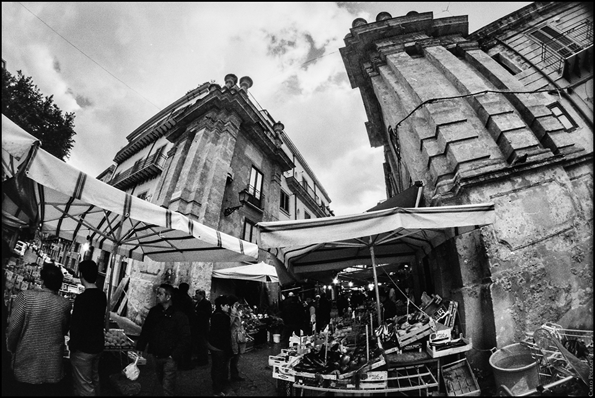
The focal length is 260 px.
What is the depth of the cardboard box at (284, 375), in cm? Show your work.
Endpoints: (272, 372), (294, 376)
Real size ≈ 33.3 cm
Apparent size = √((294 - 272)² + (376 - 372)²) = 22 px
Depth = focal length · real size / apparent size = 260 · 33.3 / 22 = 393.5 cm
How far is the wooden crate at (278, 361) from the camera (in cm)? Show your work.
Endpoints: (267, 361), (286, 360)
Real size ≈ 30.6 cm
Apparent size = √((286 - 267)² + (361 - 360)²) = 19 px
Depth = focal length · real size / apparent size = 260 · 30.6 / 19 = 418.7 cm
